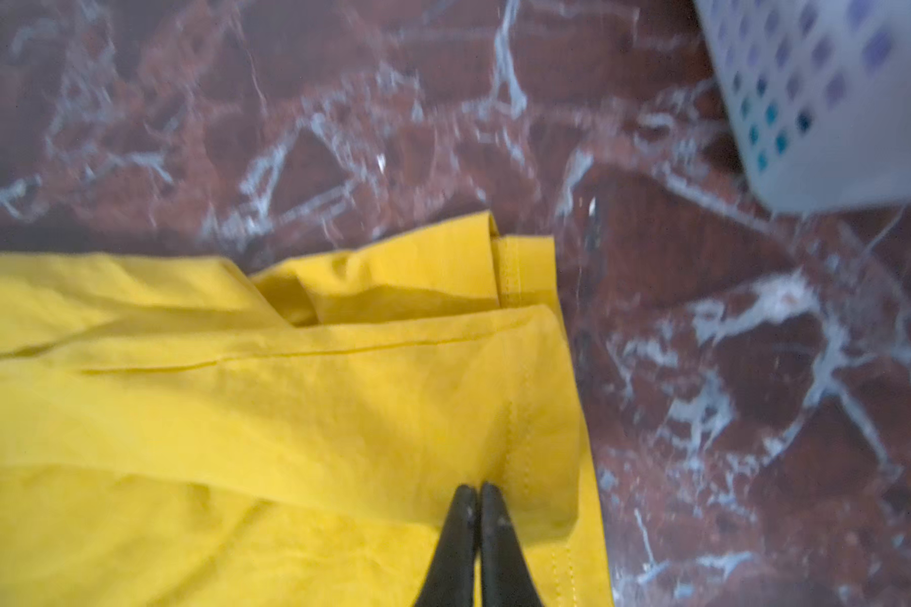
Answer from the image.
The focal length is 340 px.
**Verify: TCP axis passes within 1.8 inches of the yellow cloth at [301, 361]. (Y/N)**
N

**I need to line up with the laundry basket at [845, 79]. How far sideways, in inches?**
right: 3.9 inches

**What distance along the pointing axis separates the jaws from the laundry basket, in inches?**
1.7 inches

